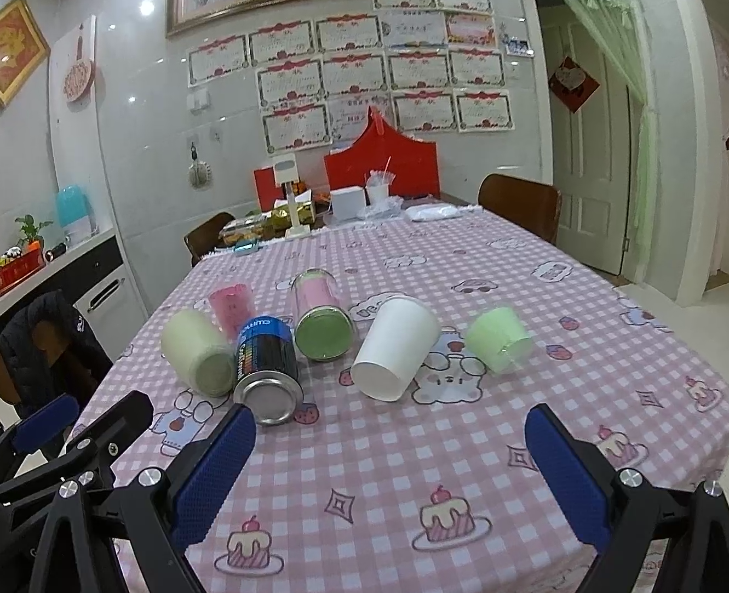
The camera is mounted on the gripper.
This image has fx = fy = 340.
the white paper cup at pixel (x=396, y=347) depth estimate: 0.30 m
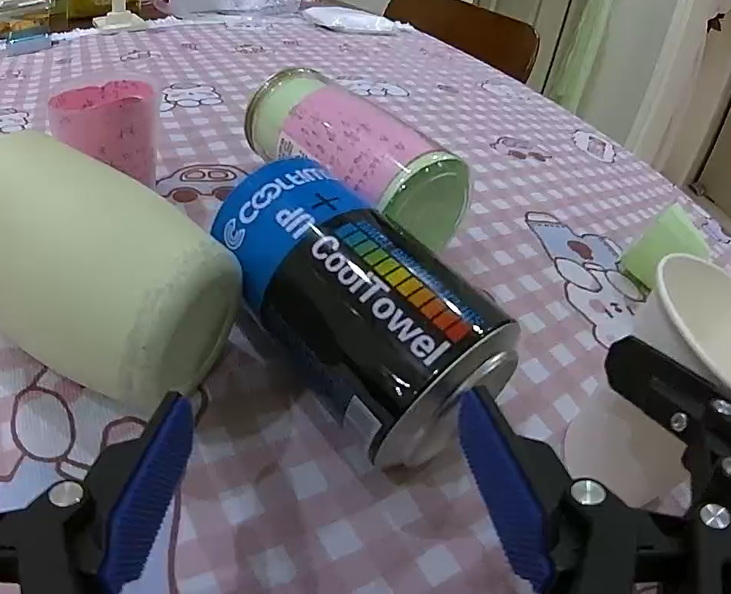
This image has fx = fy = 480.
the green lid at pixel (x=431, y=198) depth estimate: 0.22 m
